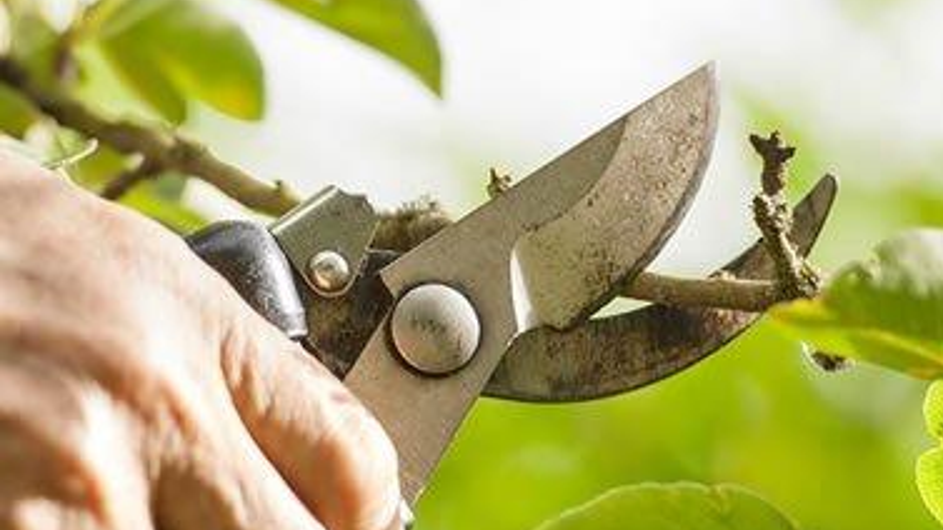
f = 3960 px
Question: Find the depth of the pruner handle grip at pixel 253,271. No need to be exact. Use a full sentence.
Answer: The pruner handle grip at pixel 253,271 sits 28 inches from the camera.

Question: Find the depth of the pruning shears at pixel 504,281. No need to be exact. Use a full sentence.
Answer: The pruning shears at pixel 504,281 sits 30 inches from the camera.

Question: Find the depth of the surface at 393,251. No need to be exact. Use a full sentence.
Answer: The surface at 393,251 sits 31 inches from the camera.

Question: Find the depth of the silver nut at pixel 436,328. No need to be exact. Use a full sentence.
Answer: The silver nut at pixel 436,328 sits 30 inches from the camera.

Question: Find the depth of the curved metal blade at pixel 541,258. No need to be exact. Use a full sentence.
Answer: The curved metal blade at pixel 541,258 sits 30 inches from the camera.

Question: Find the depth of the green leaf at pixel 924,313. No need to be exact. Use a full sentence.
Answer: The green leaf at pixel 924,313 sits 26 inches from the camera.

